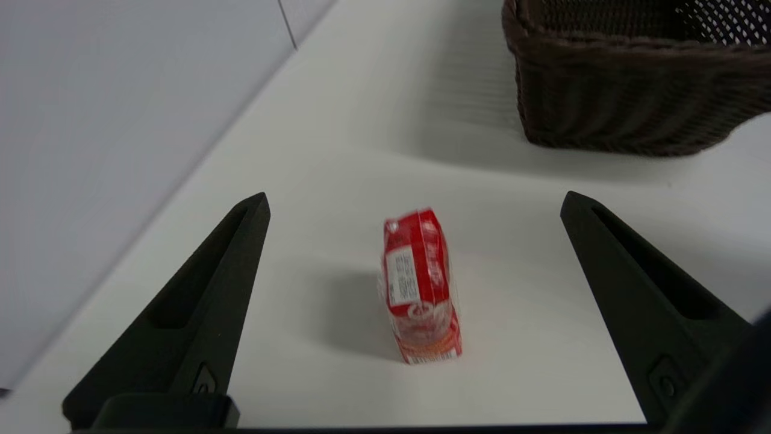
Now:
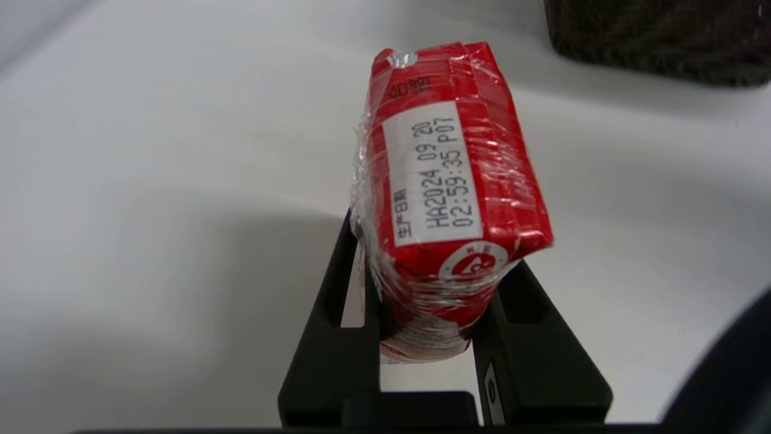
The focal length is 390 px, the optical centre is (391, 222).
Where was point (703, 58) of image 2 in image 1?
[634, 142]
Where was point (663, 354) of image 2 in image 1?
[583, 359]
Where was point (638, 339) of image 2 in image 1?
[567, 349]
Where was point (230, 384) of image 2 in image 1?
[308, 374]
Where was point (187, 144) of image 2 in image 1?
[279, 227]
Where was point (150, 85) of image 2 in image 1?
[256, 189]
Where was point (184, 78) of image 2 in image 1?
[276, 182]
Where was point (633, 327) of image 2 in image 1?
[565, 341]
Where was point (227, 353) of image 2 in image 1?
[306, 356]
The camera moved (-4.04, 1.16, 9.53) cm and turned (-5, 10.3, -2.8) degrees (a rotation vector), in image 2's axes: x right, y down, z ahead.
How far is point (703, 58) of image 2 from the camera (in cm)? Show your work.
Same point in image 1: (634, 142)
Lens distortion: small
Without the rotation = (634, 142) rotated by (5, -10.3, 2.8) degrees = (553, 124)
Parallax in x = 553 - 703 = -150 px
Pixels from centre = 553 - 391 = 162 px
Depth = (focal length * move right - pixels from centre * move ahead) / parallax = (390 * (-4.04) - 162 * 9.53) / (-150) = (-1575.6 - 1543.86) / (-150) = -3119.46 / (-150) = 20.8 cm
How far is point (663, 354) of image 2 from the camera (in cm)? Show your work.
Same point in image 1: (583, 359)
Lens distortion: small
Without the rotation = (583, 359) rotated by (5, -10.3, 2.8) degrees = (493, 321)
Parallax in x = 493 - 663 = -170 px
Pixels from centre = 493 - 391 = 102 px
Depth = (focal length * move right - pixels from centre * move ahead) / parallax = (390 * (-4.04) - 102 * 9.53) / (-170) = (-1575.6 - 972.06) / (-170) = -2547.66 / (-170) = 15.0 cm
